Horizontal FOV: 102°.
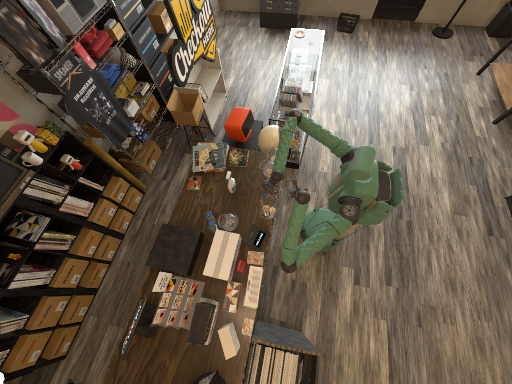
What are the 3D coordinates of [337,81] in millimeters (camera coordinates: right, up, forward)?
(1551, 2103, 3941)

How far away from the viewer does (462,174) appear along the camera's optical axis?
3.001 meters

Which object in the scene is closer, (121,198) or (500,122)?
(121,198)

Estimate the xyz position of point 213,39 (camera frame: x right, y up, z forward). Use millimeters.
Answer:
(-288, 1033, 1403)

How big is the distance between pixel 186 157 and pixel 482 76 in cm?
555.4

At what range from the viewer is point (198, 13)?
3.831 ft

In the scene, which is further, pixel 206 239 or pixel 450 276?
pixel 450 276

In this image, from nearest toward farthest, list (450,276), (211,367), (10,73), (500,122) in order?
(211,367) < (10,73) < (450,276) < (500,122)

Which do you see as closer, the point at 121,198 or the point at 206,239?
the point at 206,239

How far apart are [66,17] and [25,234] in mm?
1831

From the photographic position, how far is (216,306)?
58.04 inches

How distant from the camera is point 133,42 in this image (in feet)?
7.572

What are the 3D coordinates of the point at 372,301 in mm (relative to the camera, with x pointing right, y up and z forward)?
(1336, -1256, 2375)

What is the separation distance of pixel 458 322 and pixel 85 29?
4851mm

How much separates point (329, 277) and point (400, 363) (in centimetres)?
101.5

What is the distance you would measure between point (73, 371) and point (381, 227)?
393.0 centimetres

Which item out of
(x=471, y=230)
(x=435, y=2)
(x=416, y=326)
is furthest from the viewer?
(x=435, y=2)

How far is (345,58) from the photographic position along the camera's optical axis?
4216mm

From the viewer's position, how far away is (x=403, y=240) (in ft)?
8.681

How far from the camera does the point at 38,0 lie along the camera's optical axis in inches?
61.03

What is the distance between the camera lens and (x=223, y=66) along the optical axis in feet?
14.052

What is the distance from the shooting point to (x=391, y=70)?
400.2cm

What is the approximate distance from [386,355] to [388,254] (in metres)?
1.059
